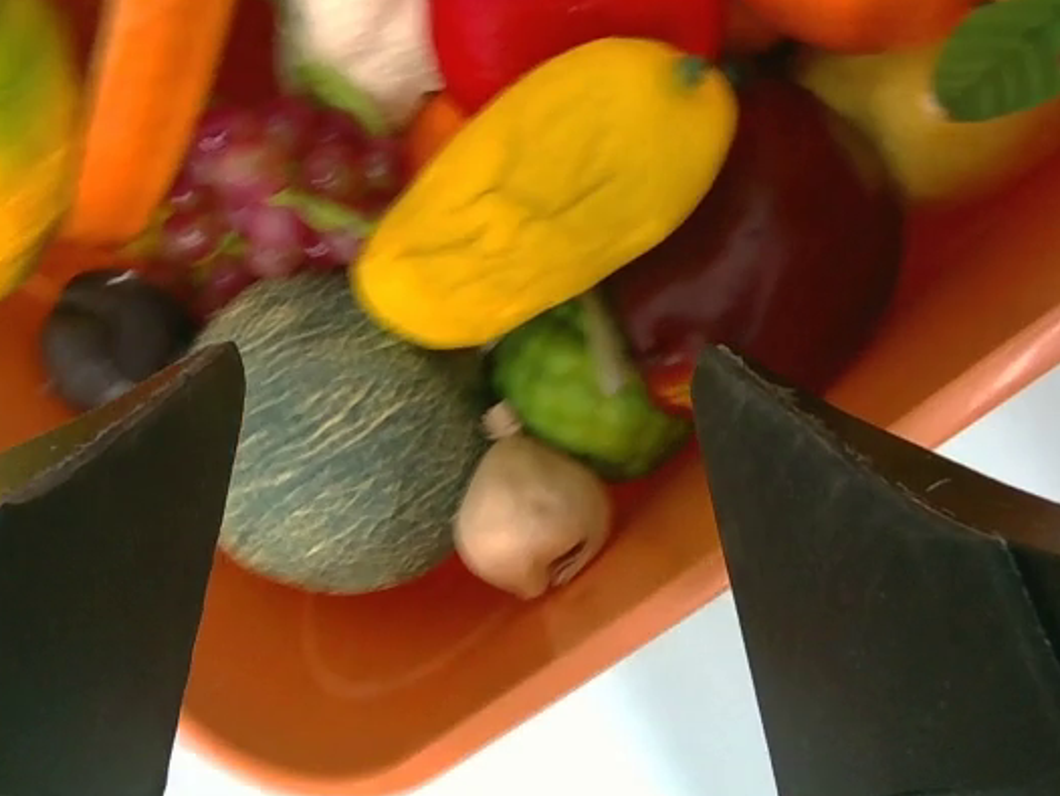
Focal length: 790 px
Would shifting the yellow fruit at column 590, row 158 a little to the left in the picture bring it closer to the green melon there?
yes

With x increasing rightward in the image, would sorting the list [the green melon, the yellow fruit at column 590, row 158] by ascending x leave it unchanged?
yes

